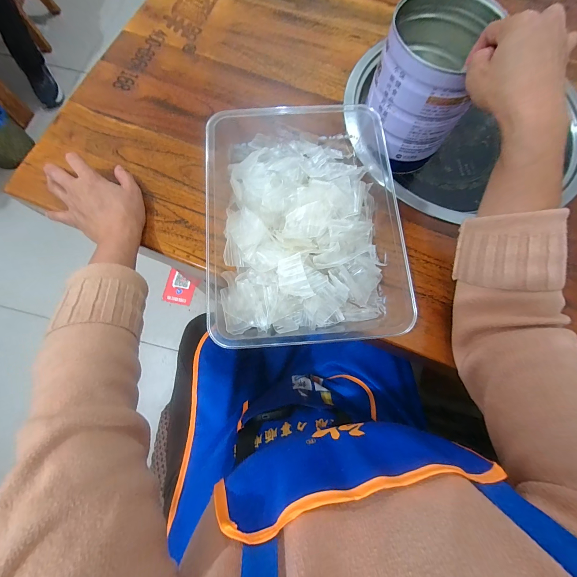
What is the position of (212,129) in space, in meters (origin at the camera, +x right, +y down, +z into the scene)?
(-0.102, -0.214, 0.364)

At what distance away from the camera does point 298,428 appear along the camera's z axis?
39.7 cm

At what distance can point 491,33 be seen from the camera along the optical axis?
27.7 centimetres

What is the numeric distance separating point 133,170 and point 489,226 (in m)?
0.466

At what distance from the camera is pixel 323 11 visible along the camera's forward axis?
49.2cm

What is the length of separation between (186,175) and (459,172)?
459 millimetres

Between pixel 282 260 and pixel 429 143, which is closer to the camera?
pixel 282 260

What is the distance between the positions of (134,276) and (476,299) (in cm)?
38.2

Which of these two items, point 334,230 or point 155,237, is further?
point 155,237

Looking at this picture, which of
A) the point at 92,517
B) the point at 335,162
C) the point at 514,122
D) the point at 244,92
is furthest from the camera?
the point at 244,92

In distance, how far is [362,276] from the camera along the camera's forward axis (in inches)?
12.71

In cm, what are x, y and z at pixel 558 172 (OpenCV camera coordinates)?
(24.9, -10.7, 24.9)

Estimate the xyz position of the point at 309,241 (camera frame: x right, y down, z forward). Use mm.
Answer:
(26, -57, 326)

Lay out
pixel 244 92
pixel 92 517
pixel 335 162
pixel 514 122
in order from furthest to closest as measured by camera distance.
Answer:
1. pixel 244 92
2. pixel 335 162
3. pixel 514 122
4. pixel 92 517

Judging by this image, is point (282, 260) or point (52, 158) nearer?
point (282, 260)

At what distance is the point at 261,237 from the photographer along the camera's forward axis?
32.2 cm

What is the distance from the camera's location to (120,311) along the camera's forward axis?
0.881 ft

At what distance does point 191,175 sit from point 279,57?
26.7 centimetres

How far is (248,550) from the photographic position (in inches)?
6.51

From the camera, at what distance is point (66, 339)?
0.232 meters

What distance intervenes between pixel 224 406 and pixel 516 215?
0.490m

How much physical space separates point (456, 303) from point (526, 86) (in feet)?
0.702

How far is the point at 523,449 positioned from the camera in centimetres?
22.2
